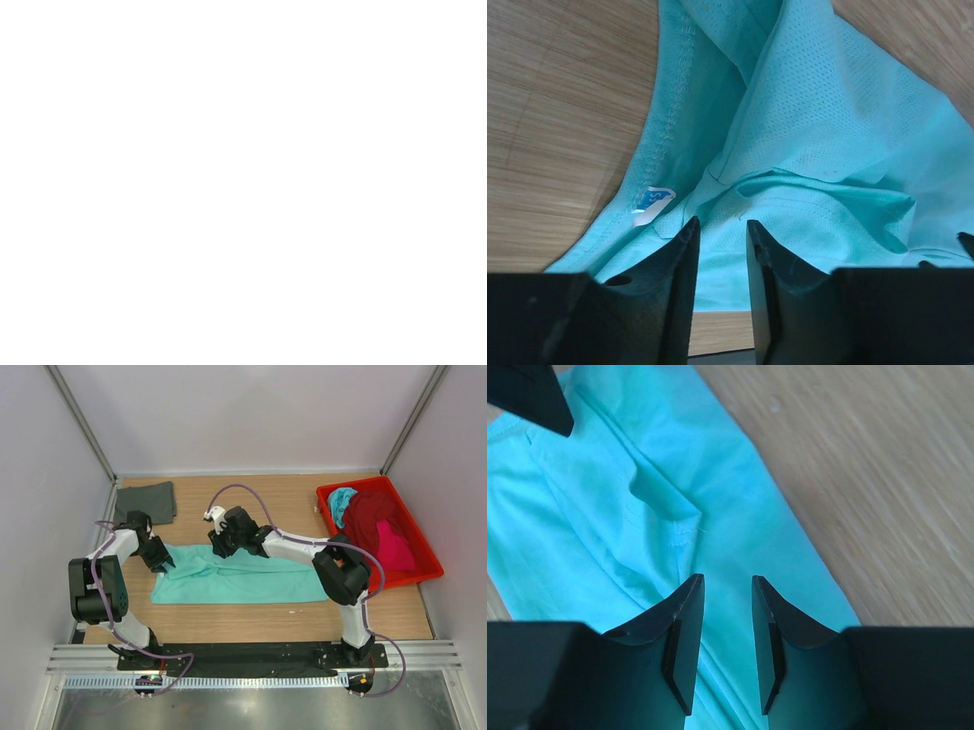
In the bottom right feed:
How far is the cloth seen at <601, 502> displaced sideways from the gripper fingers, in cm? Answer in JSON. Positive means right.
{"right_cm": -8.6}

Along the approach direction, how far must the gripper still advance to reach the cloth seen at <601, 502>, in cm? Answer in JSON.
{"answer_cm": 7.1}

